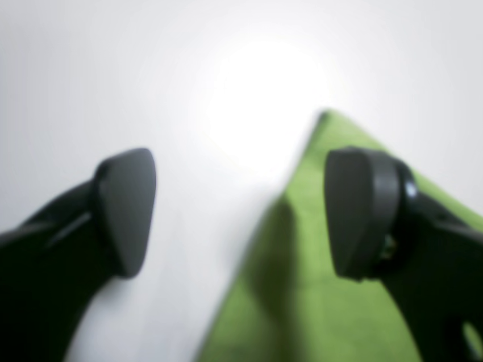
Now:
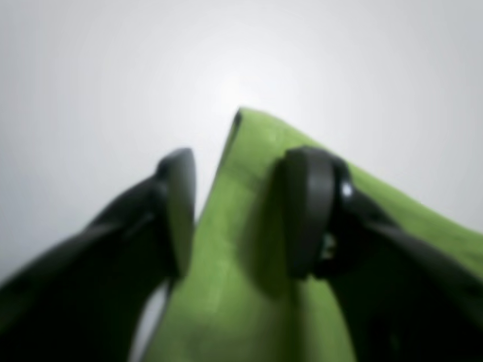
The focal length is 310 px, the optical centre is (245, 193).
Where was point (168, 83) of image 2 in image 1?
[263, 80]
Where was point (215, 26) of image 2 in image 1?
[302, 39]
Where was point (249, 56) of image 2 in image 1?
[326, 65]
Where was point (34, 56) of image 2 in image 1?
[164, 49]
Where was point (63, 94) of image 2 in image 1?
[183, 81]
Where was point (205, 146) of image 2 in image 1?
[288, 132]
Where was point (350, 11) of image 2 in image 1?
[407, 36]
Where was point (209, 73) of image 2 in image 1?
[295, 75]
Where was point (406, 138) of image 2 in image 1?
[442, 142]
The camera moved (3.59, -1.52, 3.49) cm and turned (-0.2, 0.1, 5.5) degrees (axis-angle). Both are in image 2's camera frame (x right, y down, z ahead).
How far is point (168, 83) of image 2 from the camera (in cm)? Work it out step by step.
Same point in image 1: (263, 80)
Lens distortion: small
With the camera's turn undone = (263, 80) rotated by (0.2, -0.1, -5.5) degrees = (252, 78)
Parallax in x = 252 − 168 = 84 px
Pixels from centre = 252 − 245 = 7 px
Depth = (focal length × move right − pixels from centre × move ahead) ÷ parallax = (310 × 3.59 − 7 × 3.49) ÷ 84 = (1112.9 − 24.43) ÷ 84 = 1088.47 ÷ 84 = 13.0 cm
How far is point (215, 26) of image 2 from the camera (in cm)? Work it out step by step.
Same point in image 1: (302, 39)
Lens distortion: small
With the camera's turn undone = (302, 39) rotated by (0.2, -0.1, -5.5) degrees = (286, 33)
Parallax in x = 286 − 215 = 71 px
Pixels from centre = 286 − 245 = 41 px
Depth = (focal length × move right − pixels from centre × move ahead) ÷ parallax = (310 × 3.59 − 41 × 3.49) ÷ 71 = (1112.9 − 143.09) ÷ 71 = 969.81 ÷ 71 = 13.7 cm
